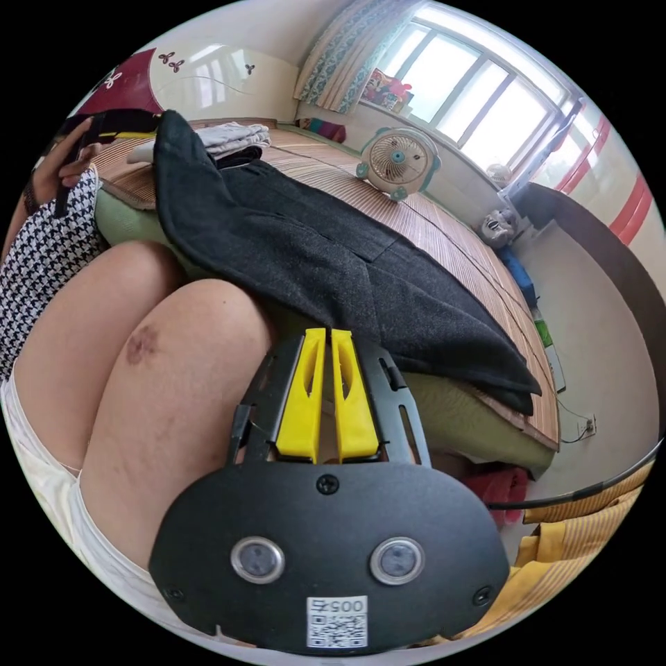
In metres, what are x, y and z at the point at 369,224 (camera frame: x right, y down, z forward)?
(0.084, -0.273, 0.423)

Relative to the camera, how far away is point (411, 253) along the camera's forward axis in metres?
0.426

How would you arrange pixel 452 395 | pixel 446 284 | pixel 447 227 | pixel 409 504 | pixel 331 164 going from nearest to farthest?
pixel 409 504 → pixel 452 395 → pixel 446 284 → pixel 331 164 → pixel 447 227

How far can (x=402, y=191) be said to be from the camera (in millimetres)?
598

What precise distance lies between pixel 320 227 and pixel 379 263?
5.32 inches

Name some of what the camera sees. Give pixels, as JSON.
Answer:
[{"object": "pants", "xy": [312, 257]}]

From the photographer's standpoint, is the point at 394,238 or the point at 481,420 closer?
the point at 481,420

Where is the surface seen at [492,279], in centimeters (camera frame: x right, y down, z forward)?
(69.5, -25.3, 67.3)

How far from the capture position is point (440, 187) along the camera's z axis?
120.4cm

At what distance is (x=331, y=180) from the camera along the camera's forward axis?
515 millimetres

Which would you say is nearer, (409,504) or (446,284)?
(409,504)

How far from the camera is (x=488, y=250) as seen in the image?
3.551ft

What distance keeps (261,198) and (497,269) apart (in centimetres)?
122.3

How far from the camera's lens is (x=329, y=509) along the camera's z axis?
0.129 feet

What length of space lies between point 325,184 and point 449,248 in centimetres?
48.1

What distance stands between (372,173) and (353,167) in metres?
0.234

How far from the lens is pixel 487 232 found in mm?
1141

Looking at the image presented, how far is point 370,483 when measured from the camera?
45 millimetres
